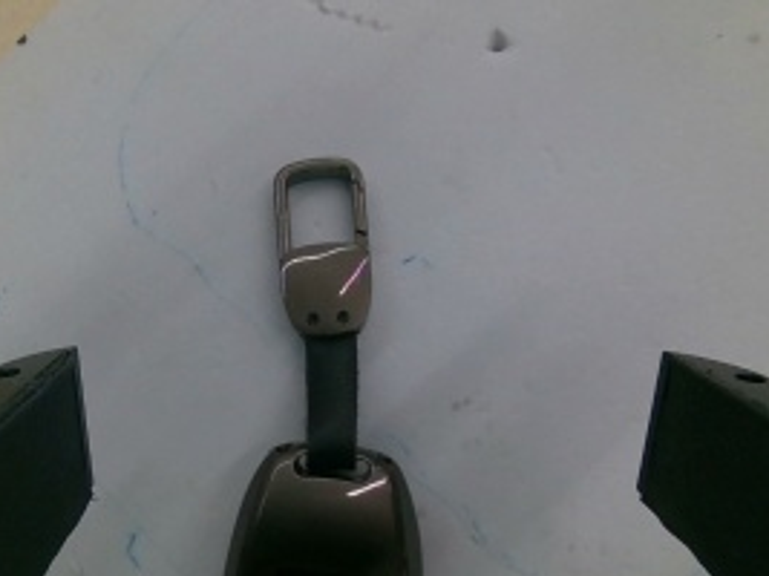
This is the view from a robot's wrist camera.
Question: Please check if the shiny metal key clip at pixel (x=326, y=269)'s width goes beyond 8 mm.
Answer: Yes.

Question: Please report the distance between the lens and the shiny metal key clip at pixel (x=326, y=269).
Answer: Its depth is about 139 mm.

